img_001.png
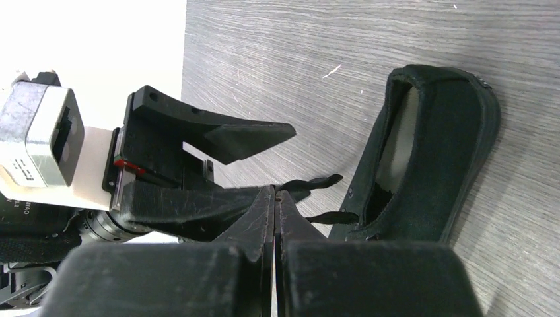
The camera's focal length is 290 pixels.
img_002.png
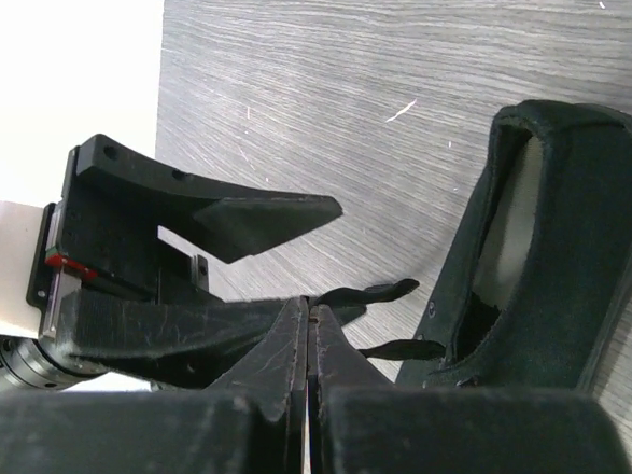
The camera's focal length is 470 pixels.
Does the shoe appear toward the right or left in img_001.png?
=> right
